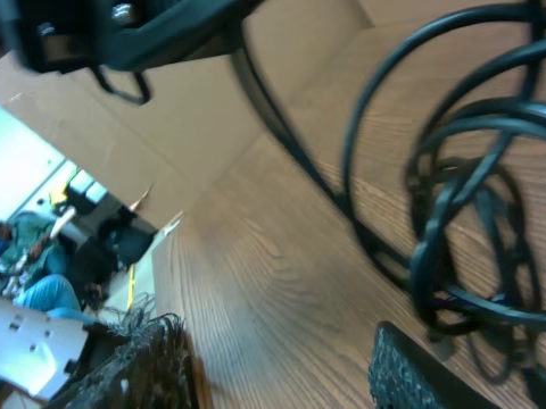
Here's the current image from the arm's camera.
Q: what is distance of pixel x=116, y=306 to the camera
[cm]
A: Looks like 315.7 cm.
Q: Which is nearer to the camera, would you say: pixel x=173, y=160 or pixel x=114, y=236?
A: Pixel x=173, y=160 sits closer.
Q: What's the z-distance of pixel x=311, y=140 from the camera (cm)?
A: 73.4 cm, roughly.
